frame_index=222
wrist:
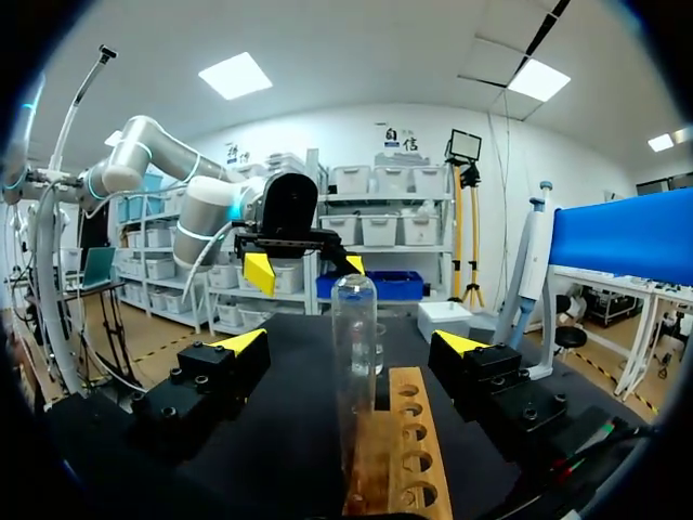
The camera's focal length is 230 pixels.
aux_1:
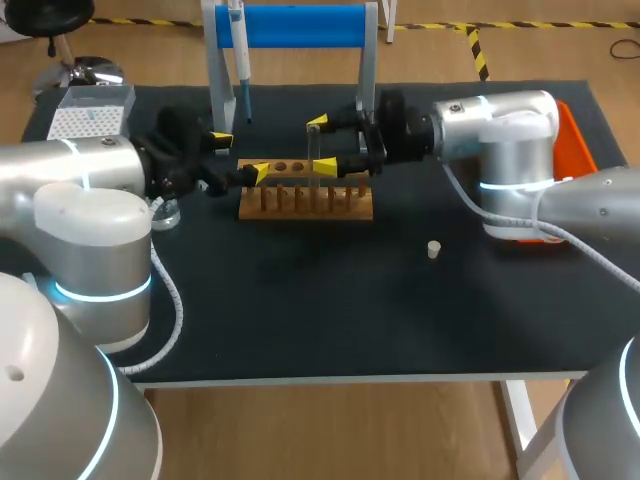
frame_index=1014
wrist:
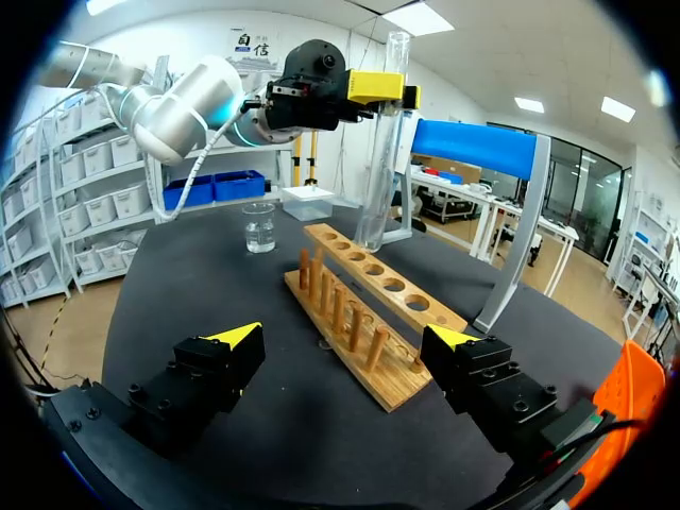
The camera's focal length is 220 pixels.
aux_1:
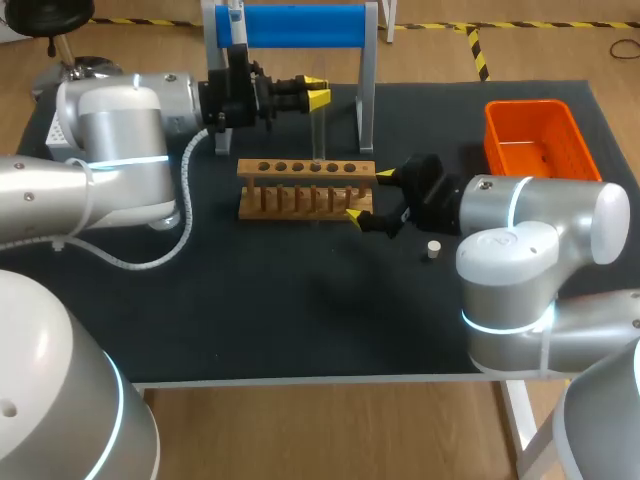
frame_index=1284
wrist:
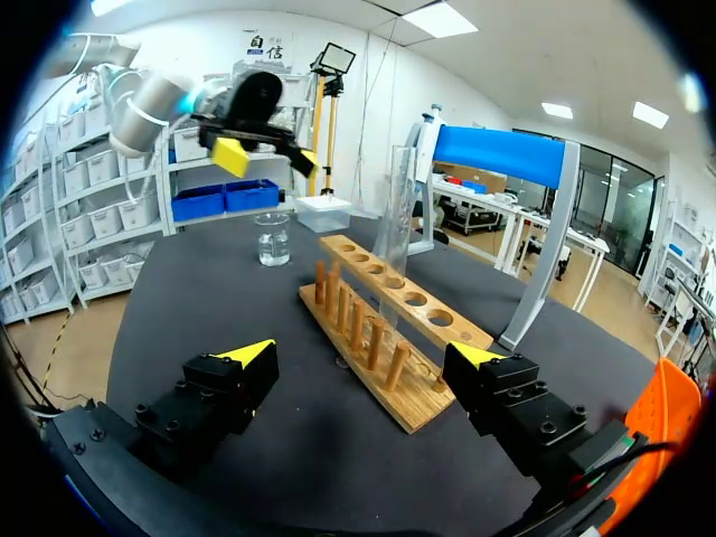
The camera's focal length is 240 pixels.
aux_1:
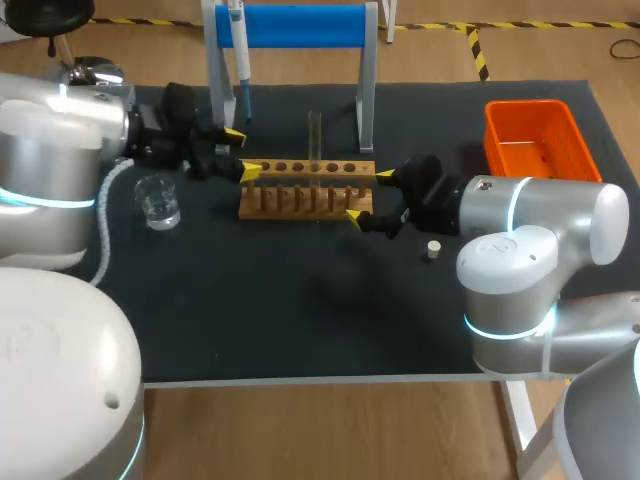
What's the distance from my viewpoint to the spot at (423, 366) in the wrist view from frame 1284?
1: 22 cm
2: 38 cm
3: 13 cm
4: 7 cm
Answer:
1
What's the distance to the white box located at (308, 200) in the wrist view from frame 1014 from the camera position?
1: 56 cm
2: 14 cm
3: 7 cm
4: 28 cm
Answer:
1
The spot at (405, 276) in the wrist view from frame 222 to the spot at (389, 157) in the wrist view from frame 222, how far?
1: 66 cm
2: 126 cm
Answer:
2
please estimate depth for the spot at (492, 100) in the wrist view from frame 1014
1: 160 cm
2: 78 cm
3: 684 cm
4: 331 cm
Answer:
4
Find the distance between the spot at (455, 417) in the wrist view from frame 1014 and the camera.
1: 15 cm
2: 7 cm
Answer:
1
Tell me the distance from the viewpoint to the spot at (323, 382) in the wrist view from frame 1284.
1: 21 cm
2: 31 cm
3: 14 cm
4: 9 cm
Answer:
1
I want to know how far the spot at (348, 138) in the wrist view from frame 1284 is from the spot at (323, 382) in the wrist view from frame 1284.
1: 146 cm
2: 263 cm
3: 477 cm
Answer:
2
